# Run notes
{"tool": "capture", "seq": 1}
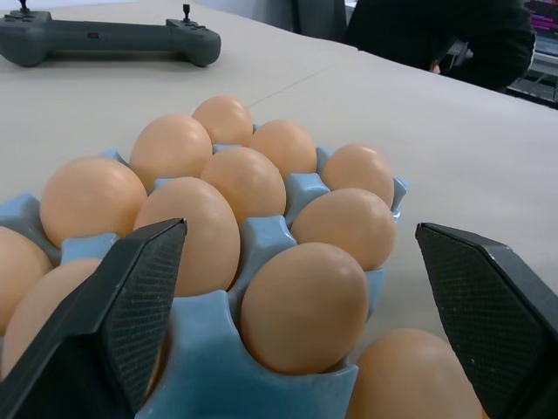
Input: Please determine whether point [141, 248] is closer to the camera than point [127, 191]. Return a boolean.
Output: True
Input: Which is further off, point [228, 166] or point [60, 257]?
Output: Point [228, 166] is more distant.
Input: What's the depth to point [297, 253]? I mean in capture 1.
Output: Roughly 10.9 centimetres from the viewpoint.
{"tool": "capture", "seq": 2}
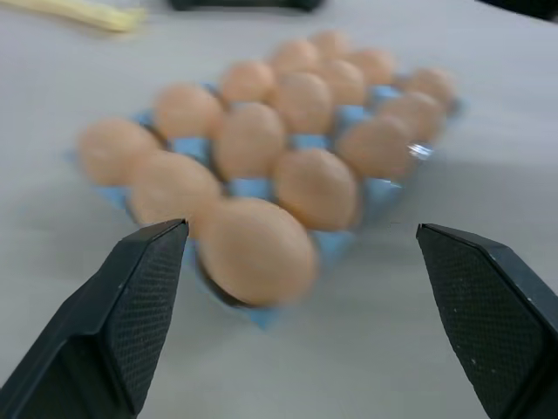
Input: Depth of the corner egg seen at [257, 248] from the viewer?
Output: 12.7 centimetres, roughly.
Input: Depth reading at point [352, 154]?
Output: Somewhere near 18.4 centimetres.
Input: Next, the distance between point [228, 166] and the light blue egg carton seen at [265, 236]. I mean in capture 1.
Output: About 4.0 centimetres.
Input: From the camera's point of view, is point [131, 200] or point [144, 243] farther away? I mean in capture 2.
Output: It would be point [131, 200].
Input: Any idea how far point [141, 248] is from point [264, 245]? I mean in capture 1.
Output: Approximately 5.7 centimetres.
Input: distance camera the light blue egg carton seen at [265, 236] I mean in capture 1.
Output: The light blue egg carton seen at [265, 236] sits about 12.9 centimetres away.
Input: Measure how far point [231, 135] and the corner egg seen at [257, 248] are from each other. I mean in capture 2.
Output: My estimate is 8.1 centimetres.
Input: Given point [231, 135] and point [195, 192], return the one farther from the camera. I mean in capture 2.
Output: Point [231, 135] is the more distant one.
